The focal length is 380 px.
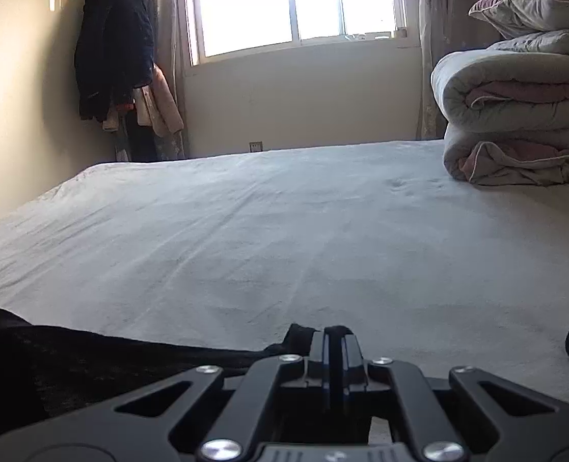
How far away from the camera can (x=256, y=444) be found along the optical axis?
0.060 metres

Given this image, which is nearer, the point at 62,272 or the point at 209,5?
the point at 62,272

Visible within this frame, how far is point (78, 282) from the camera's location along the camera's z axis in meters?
0.514

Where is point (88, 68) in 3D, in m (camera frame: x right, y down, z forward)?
(-1.258, -1.019, 2.004)

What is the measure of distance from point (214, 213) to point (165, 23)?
2.114 meters

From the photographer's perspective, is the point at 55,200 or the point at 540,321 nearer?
the point at 540,321

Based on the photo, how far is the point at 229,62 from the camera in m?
2.291

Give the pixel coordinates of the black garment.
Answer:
(76, 361)

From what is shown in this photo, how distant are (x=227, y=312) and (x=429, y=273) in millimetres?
226

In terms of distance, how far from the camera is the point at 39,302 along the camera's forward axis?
0.467 meters

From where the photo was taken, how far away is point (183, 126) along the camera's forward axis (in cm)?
235.6

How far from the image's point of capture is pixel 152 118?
2.285m

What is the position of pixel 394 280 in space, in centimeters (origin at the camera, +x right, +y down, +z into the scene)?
(11.9, 5.4, 39.8)

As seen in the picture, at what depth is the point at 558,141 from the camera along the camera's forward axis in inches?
23.77

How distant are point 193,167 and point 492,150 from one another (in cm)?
95.8

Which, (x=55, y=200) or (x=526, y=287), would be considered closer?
(x=526, y=287)

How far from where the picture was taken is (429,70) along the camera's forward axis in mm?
1837

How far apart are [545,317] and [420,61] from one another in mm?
2102
